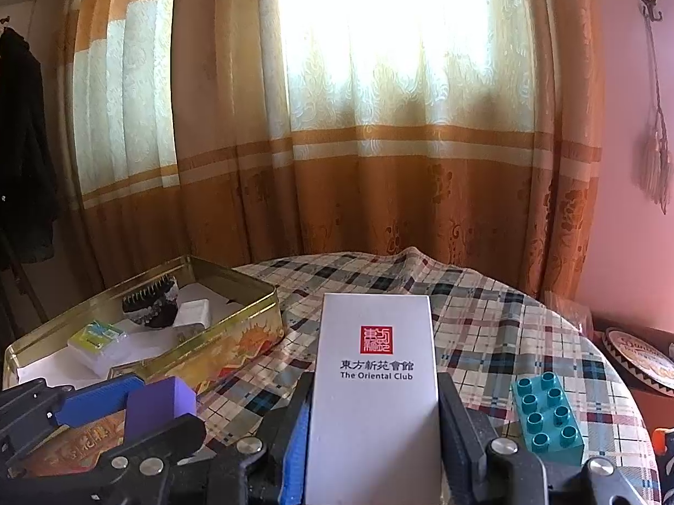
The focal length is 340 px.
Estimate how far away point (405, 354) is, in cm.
11.0
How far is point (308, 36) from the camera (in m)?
0.56
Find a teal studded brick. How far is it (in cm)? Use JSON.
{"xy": [550, 428], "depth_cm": 15.3}
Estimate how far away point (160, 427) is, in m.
0.11
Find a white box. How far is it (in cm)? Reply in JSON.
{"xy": [374, 459], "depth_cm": 9.0}
